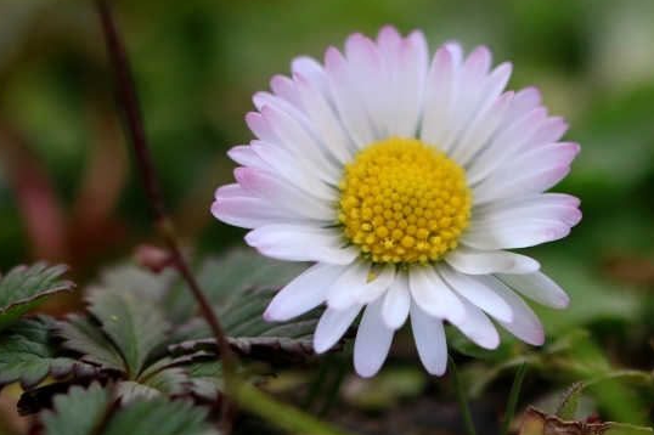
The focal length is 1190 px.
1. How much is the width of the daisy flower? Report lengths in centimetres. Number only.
2.3
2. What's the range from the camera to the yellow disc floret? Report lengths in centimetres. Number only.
7.3
